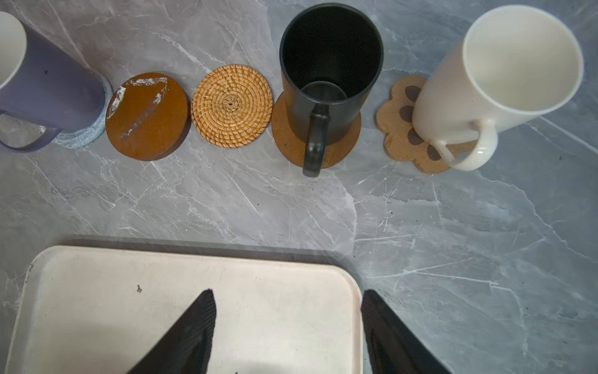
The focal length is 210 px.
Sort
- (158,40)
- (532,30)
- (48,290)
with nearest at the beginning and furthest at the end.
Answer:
1. (532,30)
2. (48,290)
3. (158,40)

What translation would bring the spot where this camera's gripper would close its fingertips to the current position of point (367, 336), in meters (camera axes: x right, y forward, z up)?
(0.031, -0.005, -0.011)

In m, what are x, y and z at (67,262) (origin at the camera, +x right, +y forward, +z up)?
(-0.273, 0.253, -0.090)

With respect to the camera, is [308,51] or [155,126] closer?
[308,51]

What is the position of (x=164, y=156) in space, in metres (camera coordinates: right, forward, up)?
(-0.165, 0.269, 0.032)

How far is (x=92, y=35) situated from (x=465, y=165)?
49.1 cm

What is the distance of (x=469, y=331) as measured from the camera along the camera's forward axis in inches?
8.72

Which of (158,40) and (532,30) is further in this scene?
(158,40)

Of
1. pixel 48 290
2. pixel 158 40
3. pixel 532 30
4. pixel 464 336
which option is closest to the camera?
pixel 532 30

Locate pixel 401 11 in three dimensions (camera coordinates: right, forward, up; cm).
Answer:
(15.0, 28.7, 21.9)

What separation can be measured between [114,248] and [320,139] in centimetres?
26.0

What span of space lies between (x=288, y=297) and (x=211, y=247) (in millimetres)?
105

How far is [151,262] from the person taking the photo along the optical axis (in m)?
0.25

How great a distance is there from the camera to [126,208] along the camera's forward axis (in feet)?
0.86

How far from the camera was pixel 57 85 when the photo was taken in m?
0.22

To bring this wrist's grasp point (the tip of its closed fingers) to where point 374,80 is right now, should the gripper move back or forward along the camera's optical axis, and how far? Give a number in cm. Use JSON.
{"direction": "forward", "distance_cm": 6.2}

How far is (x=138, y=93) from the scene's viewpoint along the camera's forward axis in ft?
0.90

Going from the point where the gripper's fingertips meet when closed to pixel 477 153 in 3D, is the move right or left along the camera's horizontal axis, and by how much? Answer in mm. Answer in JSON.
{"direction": "right", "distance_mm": 139}

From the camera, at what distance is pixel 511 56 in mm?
181

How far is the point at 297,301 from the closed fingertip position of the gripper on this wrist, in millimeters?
155

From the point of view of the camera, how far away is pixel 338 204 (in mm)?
250

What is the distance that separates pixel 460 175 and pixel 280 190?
0.21m

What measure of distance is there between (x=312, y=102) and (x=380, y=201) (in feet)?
0.49

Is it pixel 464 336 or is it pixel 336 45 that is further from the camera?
pixel 464 336

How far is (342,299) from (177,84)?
1.042 ft

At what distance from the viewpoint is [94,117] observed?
0.27 metres

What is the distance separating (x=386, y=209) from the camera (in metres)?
0.25
